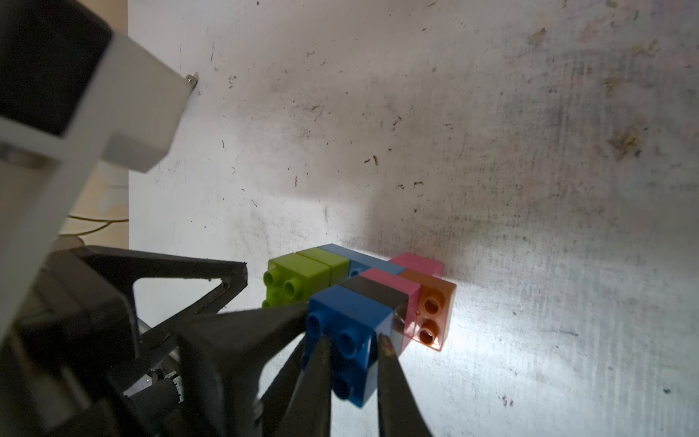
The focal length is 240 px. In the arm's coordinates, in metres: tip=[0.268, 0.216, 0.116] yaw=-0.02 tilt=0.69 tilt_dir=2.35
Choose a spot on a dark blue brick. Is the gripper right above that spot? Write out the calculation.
Dark blue brick: pixel (351, 314)
Spot straight below the gripper: (356, 353)
Error right in the picture ≈ -0.002 m
Error up in the picture ≈ 0.014 m
Picture right, in the arm's axes = (cos(yaw), sin(yaw)) = (cos(-0.02), sin(-0.02)) = (1.000, -0.020)
Picture up, in the arm's axes = (-sin(yaw), cos(yaw)) = (0.020, 1.000)
Move = error right · picture right + error up · picture up = -0.002 · (1.000, -0.020) + 0.014 · (0.020, 1.000) = (-0.002, 0.014) m
Goal = tip + move = (0.268, 0.216) + (-0.002, 0.014) = (0.266, 0.230) m
Distance to move = √((-0.002)² + 0.014²) = 0.014 m
Lined up (within 0.02 m)? 0.014 < 0.02, so yes
